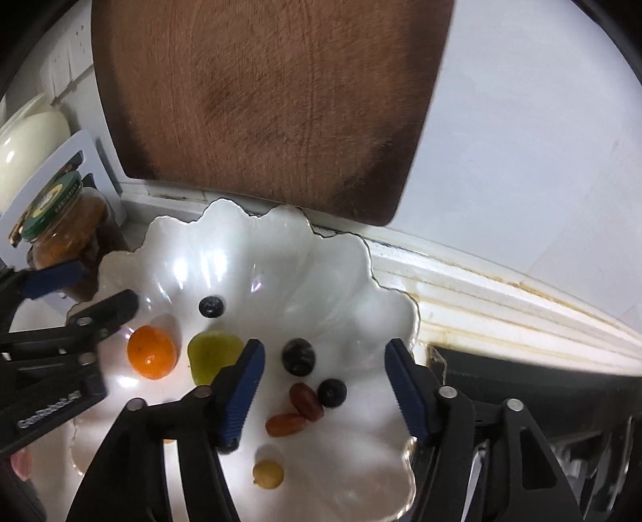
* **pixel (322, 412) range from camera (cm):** 15.7
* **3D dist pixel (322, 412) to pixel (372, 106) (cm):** 18.9
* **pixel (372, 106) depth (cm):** 9.6
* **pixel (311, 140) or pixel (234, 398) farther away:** pixel (311, 140)
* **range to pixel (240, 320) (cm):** 20.8
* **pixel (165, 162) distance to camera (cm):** 15.8
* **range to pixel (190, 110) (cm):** 11.7
